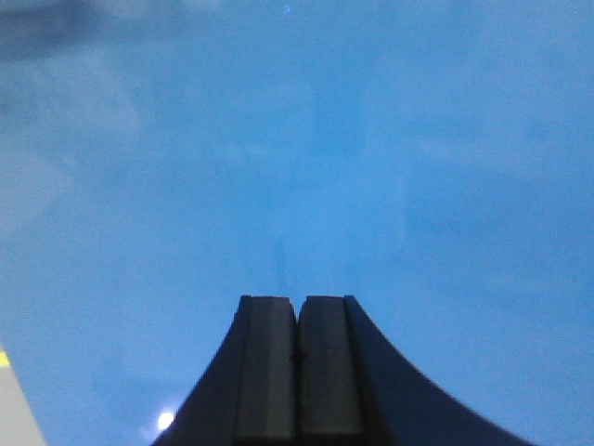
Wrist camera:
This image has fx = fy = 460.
Input: Distance from the spot at (498, 235) to the spot at (376, 413) (cm)? Digits only.
Output: 25.4
Input: Could you estimate how far the spot at (498, 235) is from the camera (cm)? Digits only.
Output: 29.4
Input: Tell me if the spot at (204, 302) is beyond 10 cm from the camera. Answer yes or no.
Output: yes
Input: For the spot at (282, 309) and the spot at (376, 413), how much farther from the camera is the first (cm)? Digits only.
Output: 3.2
Input: distance camera the spot at (18, 338)
Answer in cm. Digits only.
Output: 37.9
Input: Is the spot at (124, 221) nearer to the camera than the spot at (262, 420), or the other way round?
Output: spot at (262, 420)
Input: How far would I have to move to get from the spot at (204, 302) to the spot at (18, 338) in a straight line (cm)? Digits only.
Output: 16.8
